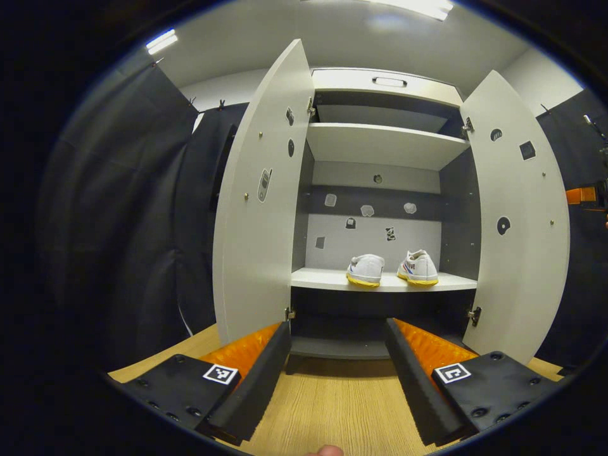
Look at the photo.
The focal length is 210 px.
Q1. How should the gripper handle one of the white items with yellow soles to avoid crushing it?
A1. Grasp it gently by the sides.

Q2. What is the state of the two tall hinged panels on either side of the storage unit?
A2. Open

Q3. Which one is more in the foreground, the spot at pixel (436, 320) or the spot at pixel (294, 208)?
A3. spot at pixel (294, 208)

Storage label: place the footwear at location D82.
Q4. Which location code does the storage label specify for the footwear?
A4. D82

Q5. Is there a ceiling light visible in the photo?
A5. Yes, there is.

